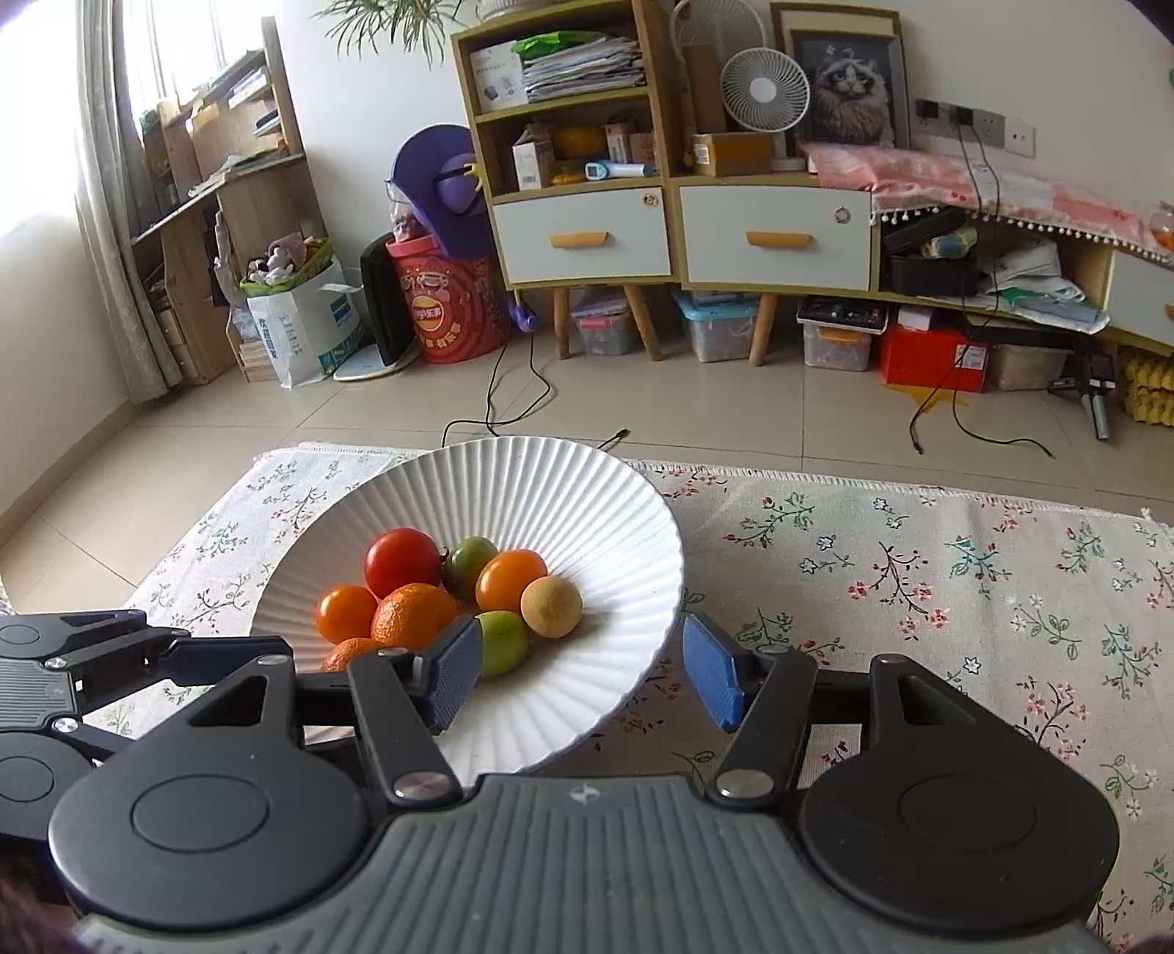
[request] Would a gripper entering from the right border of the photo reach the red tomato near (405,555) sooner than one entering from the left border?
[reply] no
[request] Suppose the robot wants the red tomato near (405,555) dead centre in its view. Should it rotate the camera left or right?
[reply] left
